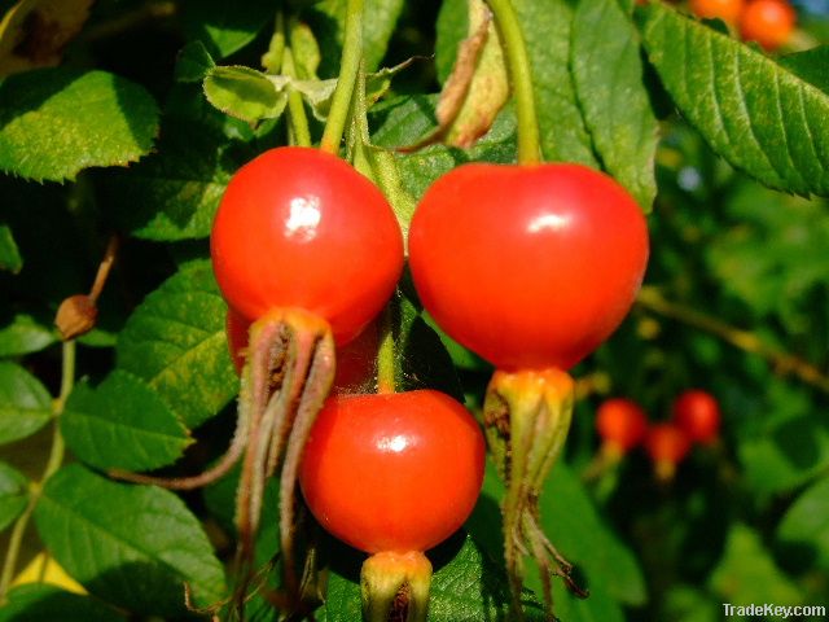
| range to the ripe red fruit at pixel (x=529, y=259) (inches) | 5 |
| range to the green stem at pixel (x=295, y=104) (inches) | 6 |
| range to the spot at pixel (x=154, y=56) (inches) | 9 |
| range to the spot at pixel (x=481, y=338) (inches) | 6 |
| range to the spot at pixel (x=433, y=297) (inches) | 6 |
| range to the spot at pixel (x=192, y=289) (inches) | 7 |
